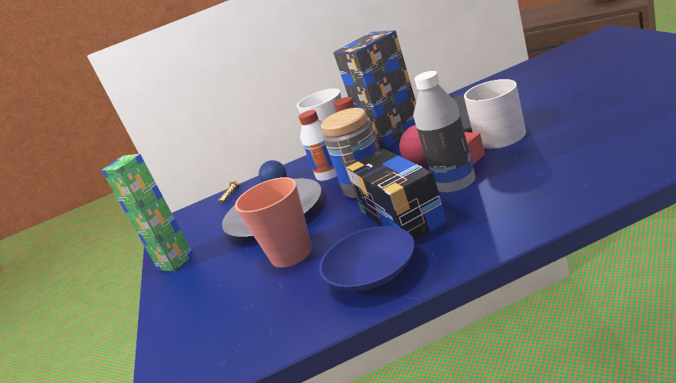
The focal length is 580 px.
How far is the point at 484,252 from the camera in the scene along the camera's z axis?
64.8cm

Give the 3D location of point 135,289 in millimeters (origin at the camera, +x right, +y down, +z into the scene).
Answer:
(-970, 467, 2752)

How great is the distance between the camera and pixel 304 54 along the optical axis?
1.376 metres

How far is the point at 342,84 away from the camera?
1427 mm

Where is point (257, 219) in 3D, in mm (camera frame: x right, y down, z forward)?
(-101, 35, 718)

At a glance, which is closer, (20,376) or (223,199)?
(223,199)

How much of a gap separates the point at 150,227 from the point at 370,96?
1.322 feet

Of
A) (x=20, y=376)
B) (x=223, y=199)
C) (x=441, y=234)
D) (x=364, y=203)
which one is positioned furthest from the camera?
(x=20, y=376)

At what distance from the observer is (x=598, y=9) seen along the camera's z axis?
6.650 feet

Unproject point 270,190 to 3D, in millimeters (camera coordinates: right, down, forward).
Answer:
(-92, -2, 784)

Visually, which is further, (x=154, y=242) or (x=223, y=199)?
(x=223, y=199)

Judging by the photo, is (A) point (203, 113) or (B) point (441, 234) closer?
(B) point (441, 234)

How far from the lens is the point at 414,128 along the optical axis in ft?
2.798

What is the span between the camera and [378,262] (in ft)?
2.275

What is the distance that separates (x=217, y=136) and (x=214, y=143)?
19 millimetres

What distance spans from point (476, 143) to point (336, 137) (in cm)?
20.5

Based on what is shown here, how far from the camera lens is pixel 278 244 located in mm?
739

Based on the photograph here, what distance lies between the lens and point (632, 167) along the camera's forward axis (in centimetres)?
69.7

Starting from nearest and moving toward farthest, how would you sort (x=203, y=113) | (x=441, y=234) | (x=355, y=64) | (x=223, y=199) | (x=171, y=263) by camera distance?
(x=441, y=234) < (x=171, y=263) < (x=355, y=64) < (x=223, y=199) < (x=203, y=113)

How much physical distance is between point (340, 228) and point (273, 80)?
675 mm

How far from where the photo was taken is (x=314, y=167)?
3.145ft

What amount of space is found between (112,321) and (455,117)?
7.368ft

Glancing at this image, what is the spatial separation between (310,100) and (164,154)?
49.3cm
